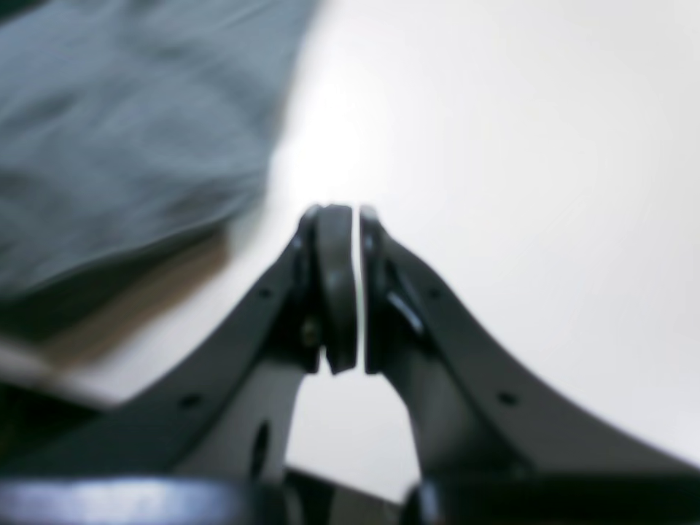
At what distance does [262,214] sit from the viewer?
0.227m

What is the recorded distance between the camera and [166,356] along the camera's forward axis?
21.7cm

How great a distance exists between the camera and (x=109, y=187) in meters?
0.245

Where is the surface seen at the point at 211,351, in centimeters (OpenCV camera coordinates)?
(-2.4, 1.5, 6.8)

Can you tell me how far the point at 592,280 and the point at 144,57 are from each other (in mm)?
300

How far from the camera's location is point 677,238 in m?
0.190

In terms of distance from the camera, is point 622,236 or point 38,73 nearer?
point 622,236

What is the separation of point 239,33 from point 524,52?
6.92 inches

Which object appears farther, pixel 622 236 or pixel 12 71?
pixel 12 71

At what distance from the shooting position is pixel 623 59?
0.216 metres

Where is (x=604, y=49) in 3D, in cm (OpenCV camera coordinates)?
(14.1, -11.8, 21.9)

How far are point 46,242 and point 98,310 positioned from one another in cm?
5.7

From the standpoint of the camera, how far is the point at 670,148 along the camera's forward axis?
20.1 centimetres

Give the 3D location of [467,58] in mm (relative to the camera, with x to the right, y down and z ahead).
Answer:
(68, -118, 231)

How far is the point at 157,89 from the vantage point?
257 millimetres

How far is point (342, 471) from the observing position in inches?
7.39

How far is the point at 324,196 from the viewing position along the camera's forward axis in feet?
0.733

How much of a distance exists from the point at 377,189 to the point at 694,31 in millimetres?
193

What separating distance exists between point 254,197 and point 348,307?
0.154m

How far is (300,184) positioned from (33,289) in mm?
169
